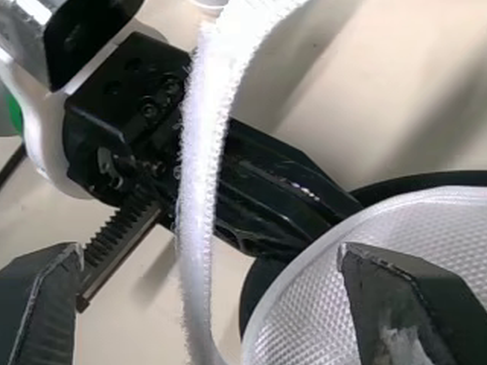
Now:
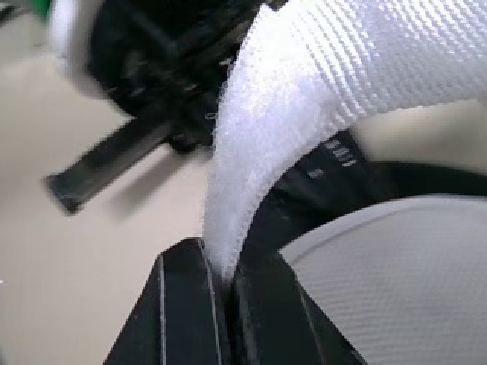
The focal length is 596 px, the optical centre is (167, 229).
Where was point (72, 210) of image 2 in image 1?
[84, 307]
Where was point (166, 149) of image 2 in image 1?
[167, 231]
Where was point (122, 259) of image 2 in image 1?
[153, 341]
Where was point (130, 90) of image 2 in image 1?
[113, 183]
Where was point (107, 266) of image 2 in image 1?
[141, 352]
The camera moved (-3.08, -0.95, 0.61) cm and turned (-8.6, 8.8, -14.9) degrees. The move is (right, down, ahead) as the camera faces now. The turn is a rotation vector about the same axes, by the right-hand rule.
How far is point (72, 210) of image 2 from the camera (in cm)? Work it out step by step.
In image 1: (84, 307)
Lens distortion: small
Without the rotation = (84, 307) rotated by (8.6, -8.8, 14.9) degrees = (-17, 182)
Parallax in x = -17 - 72 = -89 px
Pixels from centre = -17 - 167 = -184 px
Depth = (focal length × move right - pixels from centre × move ahead) / parallax = (596 × (-3.08) - (-184) × 0.61) / (-89) = (-1835.68 - (-112.24)) / (-89) = -1723.44 / (-89) = 19.4 cm
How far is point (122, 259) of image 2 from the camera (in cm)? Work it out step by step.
In image 1: (153, 341)
Lens distortion: small
Without the rotation = (153, 341) rotated by (8.6, -8.8, 14.9) degrees = (45, 233)
Parallax in x = 45 - 122 = -77 px
Pixels from centre = 45 - 167 = -122 px
Depth = (focal length × move right - pixels from centre × move ahead) / parallax = (596 × (-3.08) - (-122) × 0.61) / (-77) = (-1835.68 - (-74.42)) / (-77) = -1761.26 / (-77) = 22.9 cm
